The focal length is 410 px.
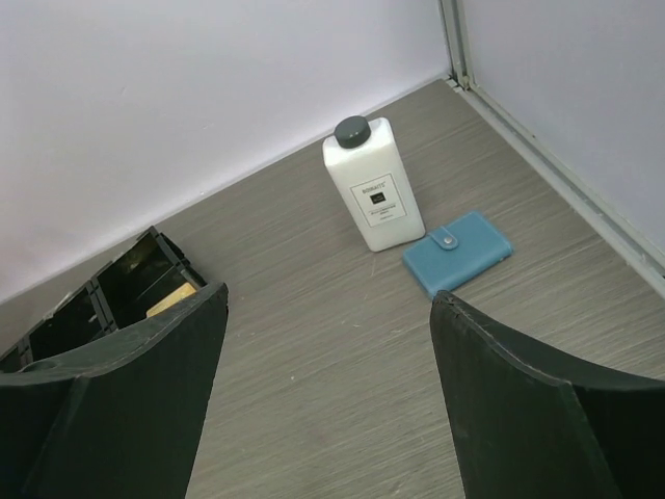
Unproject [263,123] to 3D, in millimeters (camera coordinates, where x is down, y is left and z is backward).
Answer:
(-223, 125, -719)

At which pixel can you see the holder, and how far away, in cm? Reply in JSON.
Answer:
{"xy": [457, 253], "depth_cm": 45.8}

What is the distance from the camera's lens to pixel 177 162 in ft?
2.398

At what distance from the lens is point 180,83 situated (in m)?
0.641

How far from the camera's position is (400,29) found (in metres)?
0.661

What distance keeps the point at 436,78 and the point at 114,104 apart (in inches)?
21.32

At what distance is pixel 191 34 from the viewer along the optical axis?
1.961ft

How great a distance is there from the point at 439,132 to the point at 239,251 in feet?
1.167

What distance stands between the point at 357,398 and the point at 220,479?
169 mm

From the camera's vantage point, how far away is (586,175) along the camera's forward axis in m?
0.466

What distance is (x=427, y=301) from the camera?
0.458 meters

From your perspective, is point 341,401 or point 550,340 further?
point 341,401

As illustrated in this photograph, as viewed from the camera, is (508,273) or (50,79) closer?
(508,273)

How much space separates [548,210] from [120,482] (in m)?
0.495

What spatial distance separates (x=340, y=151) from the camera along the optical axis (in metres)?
0.413

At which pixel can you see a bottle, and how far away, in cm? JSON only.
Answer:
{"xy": [373, 184], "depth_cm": 43.2}

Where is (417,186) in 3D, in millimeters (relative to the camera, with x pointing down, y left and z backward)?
(-87, -116, -569)

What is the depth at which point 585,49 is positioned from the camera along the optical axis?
38.1cm

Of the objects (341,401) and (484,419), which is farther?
(341,401)
